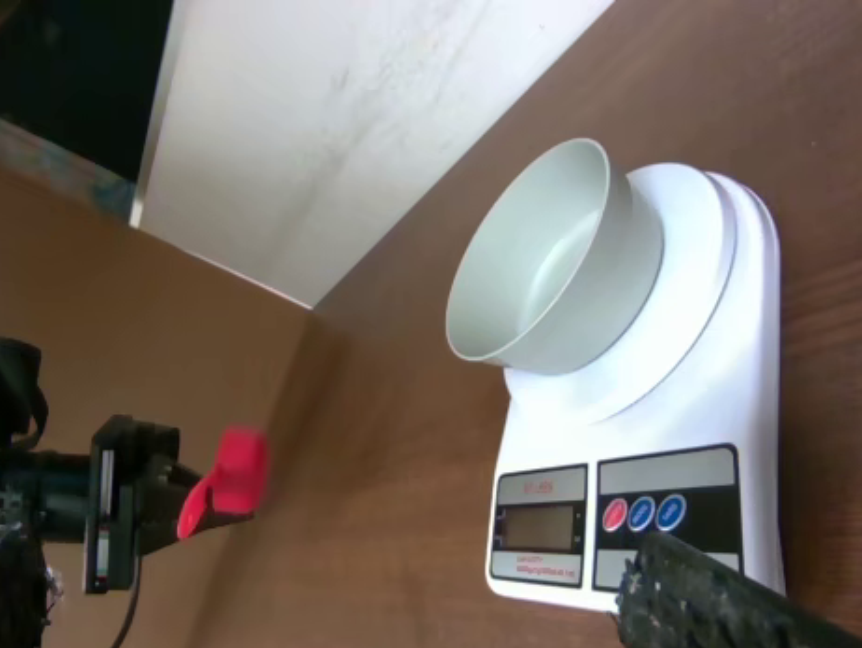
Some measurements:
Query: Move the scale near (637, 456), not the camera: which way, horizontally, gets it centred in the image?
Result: Left
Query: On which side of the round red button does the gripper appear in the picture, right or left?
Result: Left
